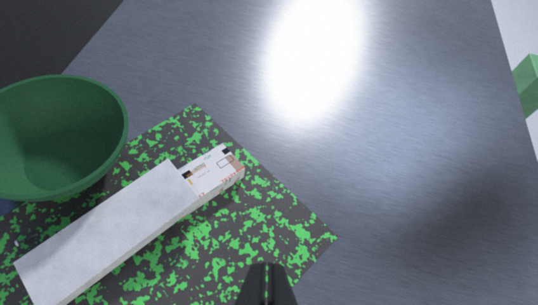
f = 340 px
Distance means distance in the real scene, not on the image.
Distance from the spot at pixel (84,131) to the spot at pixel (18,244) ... 153 millimeters
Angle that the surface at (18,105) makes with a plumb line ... 27°
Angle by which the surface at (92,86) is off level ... 74°
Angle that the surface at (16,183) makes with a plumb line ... 36°
